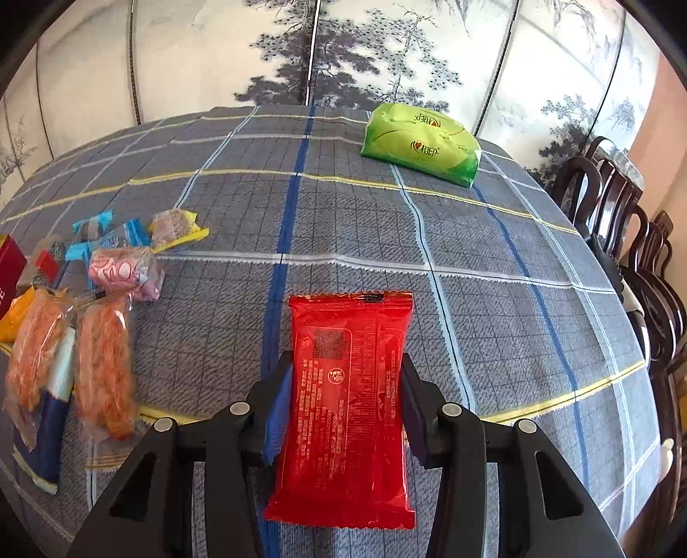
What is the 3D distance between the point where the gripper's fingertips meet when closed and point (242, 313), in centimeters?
6.4

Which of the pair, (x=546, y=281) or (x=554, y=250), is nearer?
(x=546, y=281)

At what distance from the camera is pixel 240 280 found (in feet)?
0.505

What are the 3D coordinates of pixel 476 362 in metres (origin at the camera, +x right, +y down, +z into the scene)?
(0.079, 0.043, 0.141)

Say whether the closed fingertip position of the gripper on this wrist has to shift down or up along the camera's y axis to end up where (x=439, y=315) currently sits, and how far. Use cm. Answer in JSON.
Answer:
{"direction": "up", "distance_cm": 2.1}

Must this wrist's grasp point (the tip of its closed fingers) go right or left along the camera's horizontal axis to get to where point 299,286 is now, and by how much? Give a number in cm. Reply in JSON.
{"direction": "left", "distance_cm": 2.8}

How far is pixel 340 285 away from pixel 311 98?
1.856ft

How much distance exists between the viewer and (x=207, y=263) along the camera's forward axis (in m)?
0.158

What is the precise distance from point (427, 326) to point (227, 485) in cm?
13.4

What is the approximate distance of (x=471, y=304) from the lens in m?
0.166

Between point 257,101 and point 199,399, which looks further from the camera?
point 257,101

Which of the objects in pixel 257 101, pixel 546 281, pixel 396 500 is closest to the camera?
pixel 396 500

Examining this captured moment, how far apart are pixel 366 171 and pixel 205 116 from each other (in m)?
0.338

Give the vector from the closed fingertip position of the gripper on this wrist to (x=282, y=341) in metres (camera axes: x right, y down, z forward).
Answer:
(-0.033, -0.011, 0.005)

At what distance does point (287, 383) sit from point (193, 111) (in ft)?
2.404

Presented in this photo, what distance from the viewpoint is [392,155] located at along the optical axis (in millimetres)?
262

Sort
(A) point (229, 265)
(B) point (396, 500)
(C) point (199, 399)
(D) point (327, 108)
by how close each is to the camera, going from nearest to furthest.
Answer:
(B) point (396, 500) → (C) point (199, 399) → (A) point (229, 265) → (D) point (327, 108)

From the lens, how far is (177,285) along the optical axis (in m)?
0.145

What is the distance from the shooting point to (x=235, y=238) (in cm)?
17.4

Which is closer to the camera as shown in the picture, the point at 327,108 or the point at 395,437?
the point at 395,437

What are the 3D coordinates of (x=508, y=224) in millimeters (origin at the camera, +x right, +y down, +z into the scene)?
(178, -72, 241)

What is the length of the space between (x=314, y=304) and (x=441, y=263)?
0.107 metres

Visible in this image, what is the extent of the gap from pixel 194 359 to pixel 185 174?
8.24 inches

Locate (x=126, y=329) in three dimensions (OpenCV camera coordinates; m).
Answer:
(-0.115, 0.020, 0.104)

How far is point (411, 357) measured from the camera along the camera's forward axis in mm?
138

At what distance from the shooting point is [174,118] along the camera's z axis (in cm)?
35.5

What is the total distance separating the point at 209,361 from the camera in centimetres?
12.1
